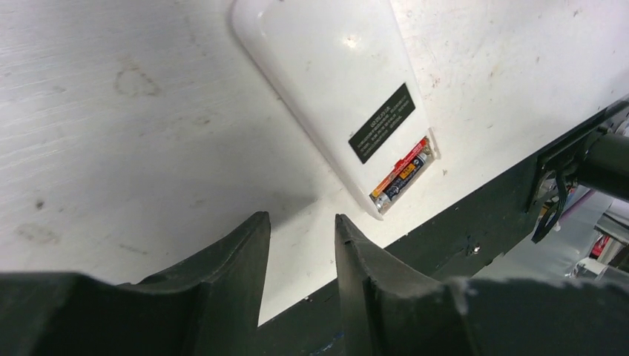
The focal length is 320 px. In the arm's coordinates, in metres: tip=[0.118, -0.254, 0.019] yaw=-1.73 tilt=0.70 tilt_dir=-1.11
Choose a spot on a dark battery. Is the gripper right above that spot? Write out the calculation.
Dark battery: pixel (405, 177)
Spot straight below the gripper: (288, 206)
Offset right in the picture: about 0.066 m
Offset up in the picture: about 0.003 m
Picture right, in the arm's axes = (cos(yaw), sin(yaw)) = (cos(-1.73), sin(-1.73)) = (-0.159, -0.987)
Picture up, in the arm's axes = (-sin(yaw), cos(yaw)) = (0.987, -0.159)
Move = offset right * picture right + offset up * picture up = 0.066 * (-0.159, -0.987) + 0.003 * (0.987, -0.159) = (-0.008, -0.066) m
Target = tip + move = (0.118, -0.254) + (-0.008, -0.066) = (0.110, -0.320) m
Distance to move = sqrt((-0.008)^2 + (-0.066)^2) = 0.066 m
Lined up (within 0.02 m)? 0.066 >= 0.02, so no
